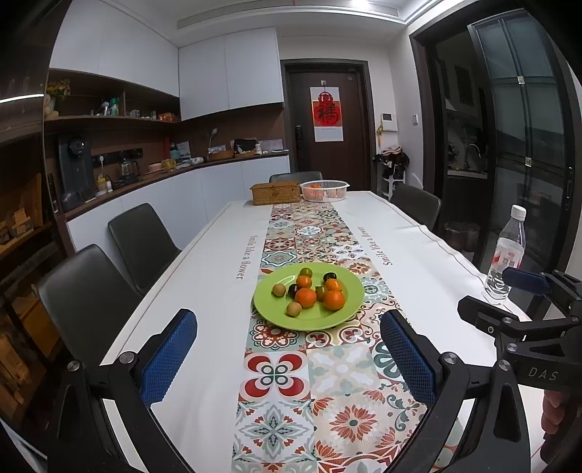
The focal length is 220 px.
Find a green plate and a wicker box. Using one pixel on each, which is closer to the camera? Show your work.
Green plate: pixel (316, 317), depth ≈ 38.4 cm
Wicker box: pixel (271, 193), depth ≈ 114.7 cm
Depths: 38.4 < 114.7
Closer: green plate
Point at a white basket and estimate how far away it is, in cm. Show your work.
Pixel: (330, 191)
Edge pixels: (302, 191), (346, 191)
Size in pixels = 346 − 302 = 44 px
Real size ≈ 23.3 cm
Distance = focal length × real size / size in pixels = 220 × 23.3 / 44 = 116.5 cm
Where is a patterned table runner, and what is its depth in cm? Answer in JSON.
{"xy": [326, 401], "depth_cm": 23.9}
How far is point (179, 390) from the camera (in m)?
0.258
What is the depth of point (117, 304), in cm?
64.9
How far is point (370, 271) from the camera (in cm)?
50.9
